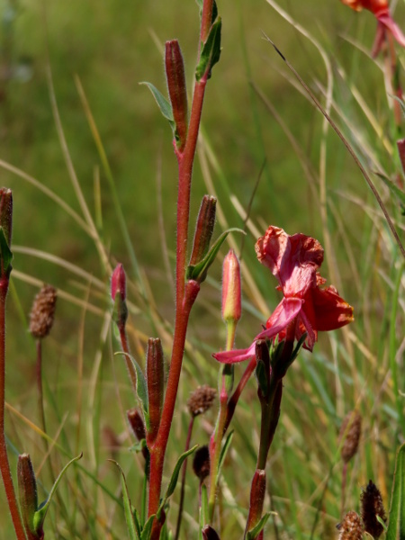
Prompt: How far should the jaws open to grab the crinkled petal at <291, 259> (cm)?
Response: 1.3

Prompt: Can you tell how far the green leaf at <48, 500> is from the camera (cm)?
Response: 28.2

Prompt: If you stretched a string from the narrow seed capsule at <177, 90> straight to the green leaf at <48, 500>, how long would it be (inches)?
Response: 3.8

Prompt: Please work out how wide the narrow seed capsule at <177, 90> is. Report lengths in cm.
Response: 0.4

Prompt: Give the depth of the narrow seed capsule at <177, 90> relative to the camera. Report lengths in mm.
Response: 291

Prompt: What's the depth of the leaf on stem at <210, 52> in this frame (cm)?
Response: 28.7

